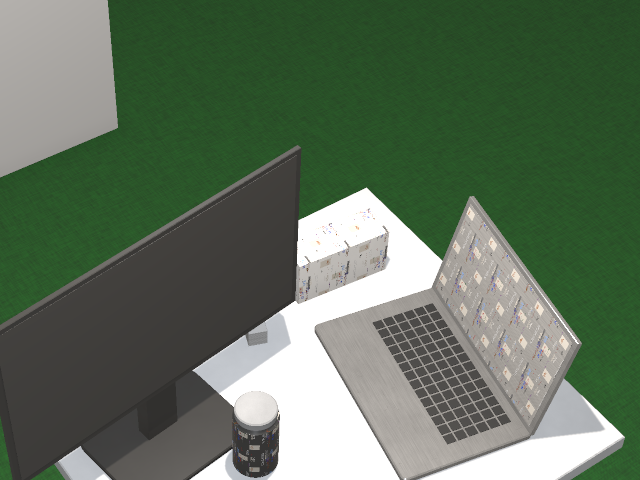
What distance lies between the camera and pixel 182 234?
6.367ft

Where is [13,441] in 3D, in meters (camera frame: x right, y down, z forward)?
(-0.406, 0.267, 1.932)

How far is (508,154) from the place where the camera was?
12.474 feet

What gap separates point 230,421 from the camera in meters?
2.232

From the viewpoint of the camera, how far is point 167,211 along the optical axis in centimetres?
360.8

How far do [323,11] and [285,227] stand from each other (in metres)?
2.175

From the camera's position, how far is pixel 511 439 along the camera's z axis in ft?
7.304

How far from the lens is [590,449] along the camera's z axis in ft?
7.329

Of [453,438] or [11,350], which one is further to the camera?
[453,438]

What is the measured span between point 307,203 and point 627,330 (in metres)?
0.844

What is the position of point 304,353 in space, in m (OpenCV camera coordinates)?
(-0.025, 0.182, 2.344)

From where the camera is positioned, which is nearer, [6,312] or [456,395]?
[456,395]

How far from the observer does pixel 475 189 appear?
12.158 feet

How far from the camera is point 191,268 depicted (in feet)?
6.568

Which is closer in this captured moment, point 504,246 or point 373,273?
point 504,246

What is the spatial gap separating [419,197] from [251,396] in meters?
1.637

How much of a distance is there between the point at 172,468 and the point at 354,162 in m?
1.707

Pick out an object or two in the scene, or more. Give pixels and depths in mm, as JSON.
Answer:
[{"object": "box", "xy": [340, 254], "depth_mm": 2384}, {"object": "monitor", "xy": [151, 337], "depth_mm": 2027}]
